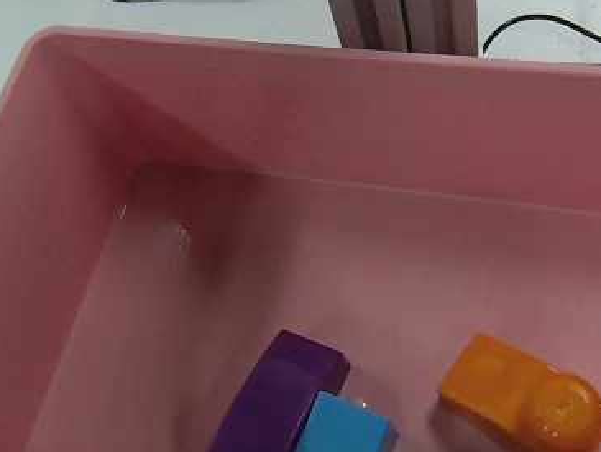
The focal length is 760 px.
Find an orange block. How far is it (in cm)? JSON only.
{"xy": [536, 410], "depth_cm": 27.1}
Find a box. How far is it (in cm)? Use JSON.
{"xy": [169, 201], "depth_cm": 40.3}
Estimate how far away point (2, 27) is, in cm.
65.3
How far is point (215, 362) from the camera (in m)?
0.358
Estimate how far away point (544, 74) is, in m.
0.282
